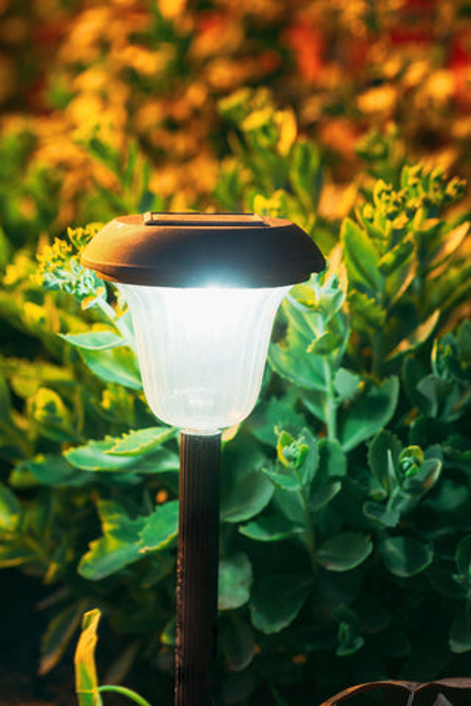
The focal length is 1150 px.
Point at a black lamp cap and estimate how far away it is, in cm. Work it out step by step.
Position in the image: (202, 249)
Edges: (84, 249), (320, 252)
Span in the image = √((320 - 84)² + (252 - 249)²) = 236 px
True span ≈ 11.8 cm
Depth = focal length × true span / span in the image = 1150 × 11.8 / 236 = 57.5 cm
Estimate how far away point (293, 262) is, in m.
0.58
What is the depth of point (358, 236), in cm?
74.1
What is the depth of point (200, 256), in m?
0.57
